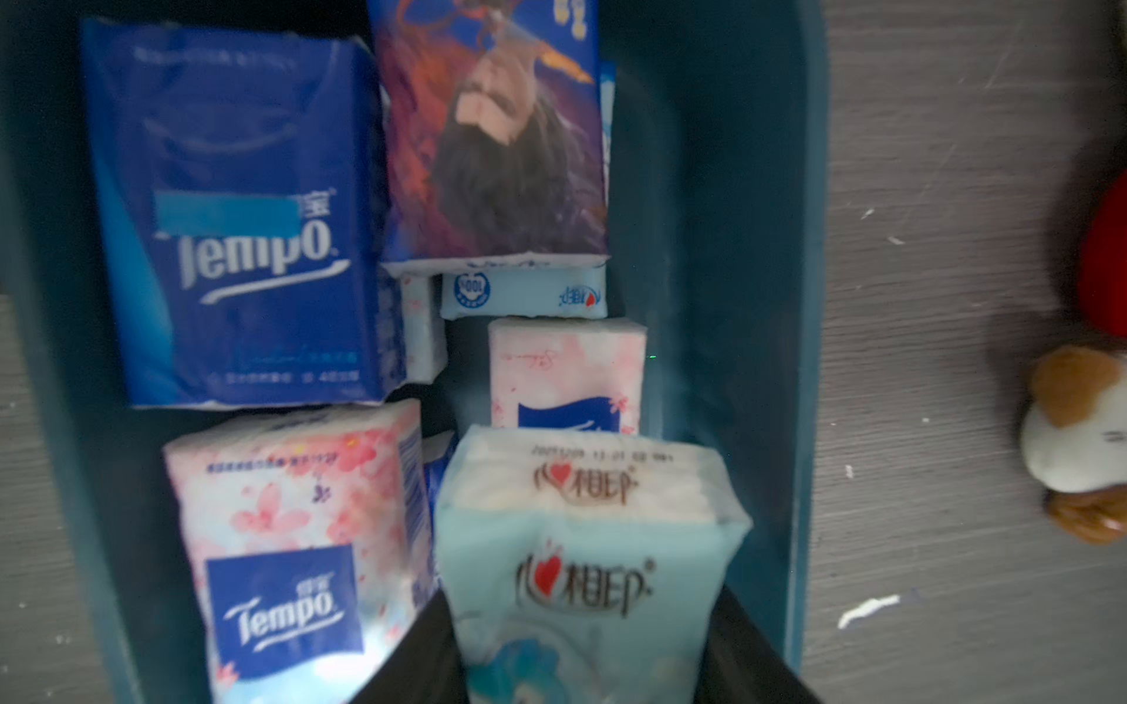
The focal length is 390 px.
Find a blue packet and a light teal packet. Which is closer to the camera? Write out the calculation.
Blue packet: at (238, 213), depth ≈ 8.1 cm
Light teal packet: at (586, 549), depth ≈ 5.7 cm
Compare the depths: 5.7 < 8.1
Closer: light teal packet
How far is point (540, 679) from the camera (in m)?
0.061
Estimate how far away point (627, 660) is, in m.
0.060
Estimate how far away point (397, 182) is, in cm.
8.4
